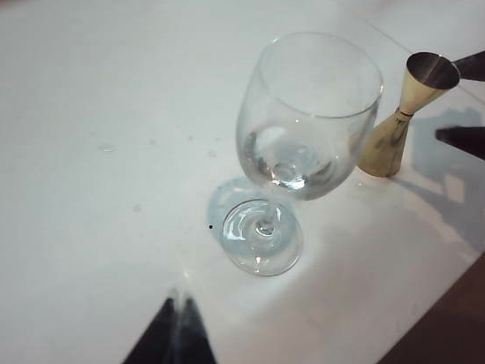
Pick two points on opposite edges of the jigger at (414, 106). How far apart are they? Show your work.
Actual size ~ 13.0 cm
Edges: (381, 176), (440, 55)
Apparent size = sqrt((440 - 381)**2 + (176 - 55)**2) = 135 px
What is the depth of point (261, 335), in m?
0.318
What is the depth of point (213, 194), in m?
0.390
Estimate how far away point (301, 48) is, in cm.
23.3
